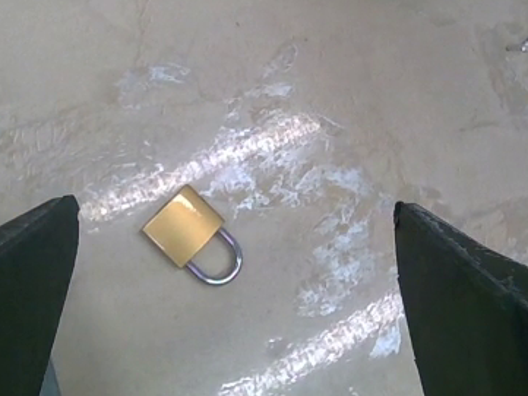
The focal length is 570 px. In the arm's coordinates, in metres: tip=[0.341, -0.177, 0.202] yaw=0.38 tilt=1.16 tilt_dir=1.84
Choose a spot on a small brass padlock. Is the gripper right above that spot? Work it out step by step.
Small brass padlock: pixel (186, 224)
Going straight down, the gripper lands at: (164, 259)
Gap right in the image ≈ 0.010 m
Gap up in the image ≈ 0.019 m
Image right, in the arm's axes = (cos(yaw), sin(yaw)) = (cos(0.38), sin(0.38)) = (0.929, 0.371)
Image up, in the arm's axes = (-sin(yaw), cos(yaw)) = (-0.371, 0.929)
Move = gap right × image right + gap up × image up = 0.010 × (0.929, 0.371) + 0.019 × (-0.371, 0.929) = (0.002, 0.021) m
New position = tip + move = (0.341, -0.177) + (0.002, 0.021) = (0.343, -0.156) m
Distance to move = √(0.002² + 0.021²) = 0.021 m
Lined up (within 0.02 m)? 0.021 ≥ 0.02, so no
